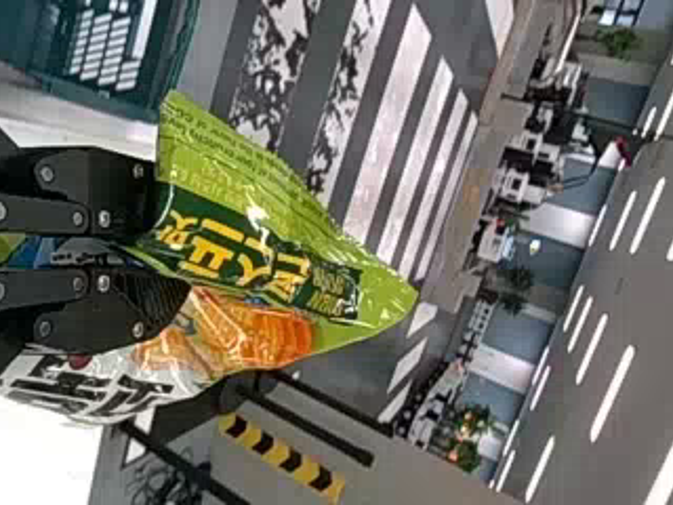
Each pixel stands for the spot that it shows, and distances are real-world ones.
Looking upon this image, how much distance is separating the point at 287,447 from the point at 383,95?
2.264m

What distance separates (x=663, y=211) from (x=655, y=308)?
2037mm

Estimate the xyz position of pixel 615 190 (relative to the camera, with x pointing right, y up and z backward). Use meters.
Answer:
(7.136, 1.595, -11.588)

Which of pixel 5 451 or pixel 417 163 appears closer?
pixel 5 451

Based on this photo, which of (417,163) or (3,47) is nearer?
(3,47)

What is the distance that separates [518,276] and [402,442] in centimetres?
1136.0

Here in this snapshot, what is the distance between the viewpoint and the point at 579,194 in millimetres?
12665

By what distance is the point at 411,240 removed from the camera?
505.9 centimetres

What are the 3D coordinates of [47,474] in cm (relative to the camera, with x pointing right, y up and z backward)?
(-41.2, -31.7, -64.6)

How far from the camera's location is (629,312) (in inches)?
241.74

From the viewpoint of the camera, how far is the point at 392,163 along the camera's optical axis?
3649mm

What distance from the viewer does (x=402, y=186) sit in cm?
410.7

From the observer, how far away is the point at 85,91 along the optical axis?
344 millimetres

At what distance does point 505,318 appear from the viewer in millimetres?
13498

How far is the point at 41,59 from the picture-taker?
452 mm

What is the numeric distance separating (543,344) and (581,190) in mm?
4476

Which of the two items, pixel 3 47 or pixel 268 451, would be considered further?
pixel 268 451

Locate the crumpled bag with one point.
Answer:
(259, 247)
